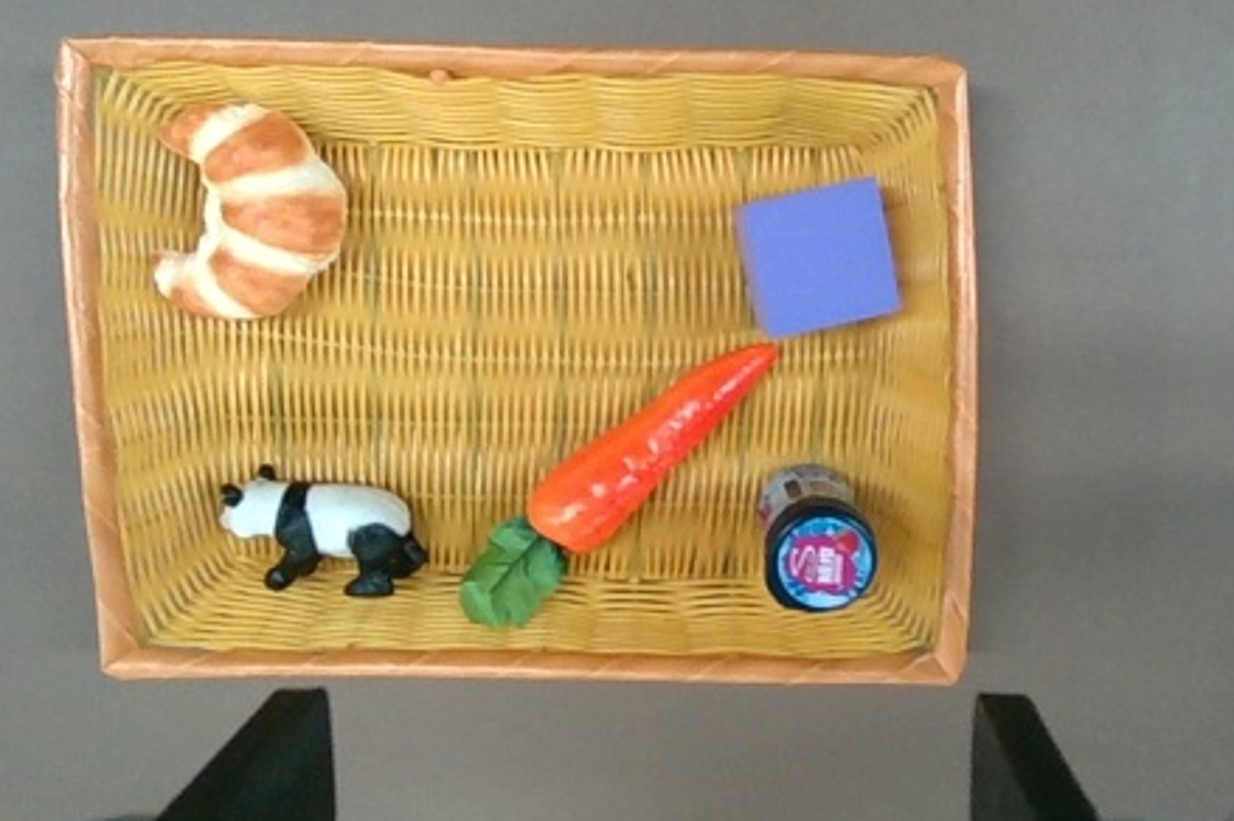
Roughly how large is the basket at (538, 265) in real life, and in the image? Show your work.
Real span ≈ 39.5 cm
Edge pixels: (74, 356), (974, 364)
Span in pixels = sqrt((974 - 74)^2 + (364 - 356)^2) = 900 px
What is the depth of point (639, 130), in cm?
51.7
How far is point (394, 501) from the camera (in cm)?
52.8
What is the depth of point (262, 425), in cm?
53.7
